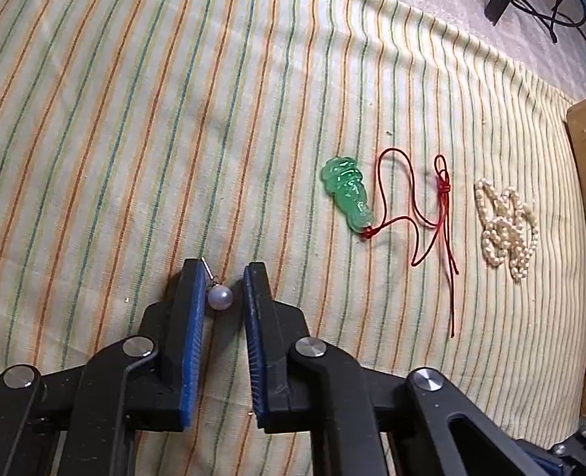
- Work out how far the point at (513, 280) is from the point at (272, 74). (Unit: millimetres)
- 168 millimeters
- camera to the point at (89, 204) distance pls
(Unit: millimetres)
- 109 millimeters
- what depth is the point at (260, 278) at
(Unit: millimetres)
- 116 millimeters
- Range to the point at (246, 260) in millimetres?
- 130 millimeters
